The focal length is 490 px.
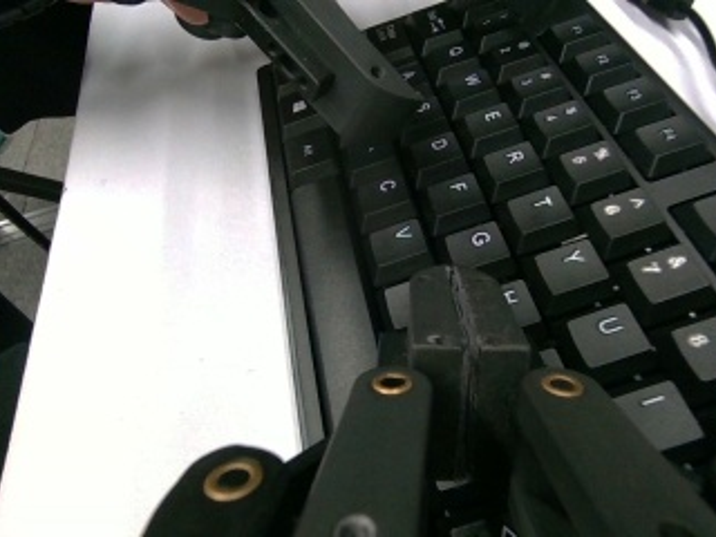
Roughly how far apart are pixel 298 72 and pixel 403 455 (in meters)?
0.120

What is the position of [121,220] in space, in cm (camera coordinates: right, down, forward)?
(-9.0, -1.9, 19.6)

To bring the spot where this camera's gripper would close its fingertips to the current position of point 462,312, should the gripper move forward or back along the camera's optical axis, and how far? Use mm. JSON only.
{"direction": "back", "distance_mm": 35}

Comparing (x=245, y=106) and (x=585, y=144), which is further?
(x=245, y=106)

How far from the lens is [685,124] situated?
12.6cm

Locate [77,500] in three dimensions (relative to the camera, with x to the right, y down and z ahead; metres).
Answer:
(-0.076, 0.063, 0.138)

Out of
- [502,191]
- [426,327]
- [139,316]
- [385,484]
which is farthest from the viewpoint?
[139,316]

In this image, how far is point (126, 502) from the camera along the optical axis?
13.4cm

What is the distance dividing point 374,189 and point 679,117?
8.8 centimetres

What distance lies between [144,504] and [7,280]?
1378 mm

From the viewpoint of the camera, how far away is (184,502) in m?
0.053

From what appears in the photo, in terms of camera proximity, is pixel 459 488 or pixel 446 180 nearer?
pixel 459 488

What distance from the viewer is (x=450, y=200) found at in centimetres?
13.6

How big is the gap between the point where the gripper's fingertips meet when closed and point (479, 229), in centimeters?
2.7

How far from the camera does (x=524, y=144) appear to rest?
139 mm

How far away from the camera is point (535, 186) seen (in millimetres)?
134

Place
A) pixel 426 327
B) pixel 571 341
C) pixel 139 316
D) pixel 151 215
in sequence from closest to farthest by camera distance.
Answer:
pixel 426 327 → pixel 571 341 → pixel 139 316 → pixel 151 215

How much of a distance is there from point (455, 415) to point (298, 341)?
67 mm

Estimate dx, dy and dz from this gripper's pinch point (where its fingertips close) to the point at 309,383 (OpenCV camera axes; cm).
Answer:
(-3.0, 2.2, 1.1)

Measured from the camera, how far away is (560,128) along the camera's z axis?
13.8 cm

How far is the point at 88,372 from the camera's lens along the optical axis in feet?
0.527

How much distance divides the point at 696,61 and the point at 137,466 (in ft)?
0.747

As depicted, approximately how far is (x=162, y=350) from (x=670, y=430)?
139 millimetres

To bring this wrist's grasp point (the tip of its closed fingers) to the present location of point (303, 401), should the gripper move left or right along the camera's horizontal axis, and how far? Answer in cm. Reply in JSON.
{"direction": "left", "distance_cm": 3.2}

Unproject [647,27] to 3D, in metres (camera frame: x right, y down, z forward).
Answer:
(0.115, -0.096, 0.183)

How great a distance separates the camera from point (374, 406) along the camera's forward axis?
0.203 ft

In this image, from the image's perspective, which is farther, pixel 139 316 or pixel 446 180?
pixel 139 316
